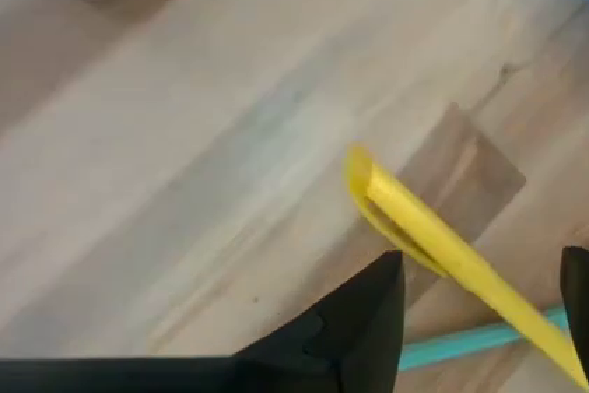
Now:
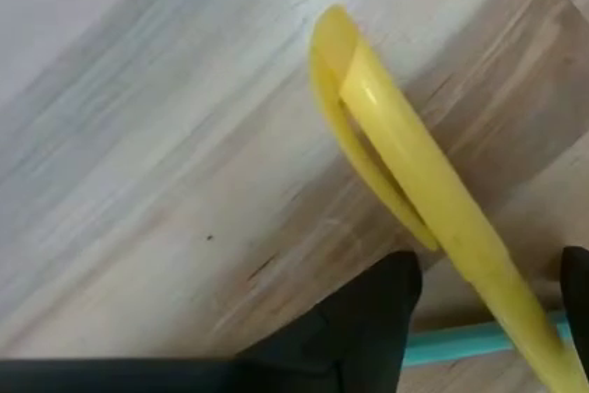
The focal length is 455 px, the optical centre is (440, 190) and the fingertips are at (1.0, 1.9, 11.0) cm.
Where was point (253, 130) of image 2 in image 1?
[285, 228]
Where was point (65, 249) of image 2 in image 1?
[154, 316]
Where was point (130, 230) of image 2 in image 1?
[199, 299]
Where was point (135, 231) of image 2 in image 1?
[202, 300]
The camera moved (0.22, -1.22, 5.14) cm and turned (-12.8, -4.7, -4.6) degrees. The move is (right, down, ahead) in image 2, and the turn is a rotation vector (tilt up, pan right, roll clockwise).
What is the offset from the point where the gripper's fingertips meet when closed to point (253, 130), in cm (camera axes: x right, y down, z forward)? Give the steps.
Same point in image 1: (285, 228)
Lens distortion: small
Without the rotation = (285, 228) rotated by (12.8, 4.7, 4.6) degrees = (326, 115)
Disparity in x = 326 - 253 = 73 px
Pixels from centre = 326 - 440 = -114 px
Depth = (focal length · move right - pixels from centre · move ahead) / disparity = (455 · 0.22 - (-114) · 5.14) / 73 = (100.1 - (-585.96)) / 73 = 686.06 / 73 = 9.4 cm
Right of the camera = (x - centre x) · depth / focal length = (253 - 440) · 9.4 / 455 = -3.9 cm
Down from the camera = (y - centre y) · depth / focal length = (130 - 190) · 9.4 / 455 = -1.2 cm
From the fingertips = (right, down, depth) - fingertips = (-3.9, -1.2, 9.4) - (1.0, 1.9, 11.0) = (-4.9, -3.1, -1.6) cm
Would closing now pinch that exact spot? no
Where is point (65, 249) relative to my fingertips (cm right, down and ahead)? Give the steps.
Same point in image 1: (154, 316)
Lens distortion: small
Without the rotation = (154, 316) rotated by (12.8, 4.7, 4.6) degrees = (207, 188)
Disparity in x = 207 - 65 = 142 px
Pixels from centre = 207 - 440 = -233 px
Depth = (focal length · move right - pixels from centre · move ahead) / disparity = (455 · 0.22 - (-233) · 5.14) / 142 = (100.1 - (-1197.62)) / 142 = 1297.72 / 142 = 9.1 cm
Right of the camera ≈ -7.7 cm
Down from the camera ≈ 1.2 cm
From the fingertips = (right, down, depth) - fingertips = (-7.7, 1.2, 9.1) - (1.0, 1.9, 11.0) = (-8.7, -0.7, -1.9) cm
Would closing now pinch that exact spot? no
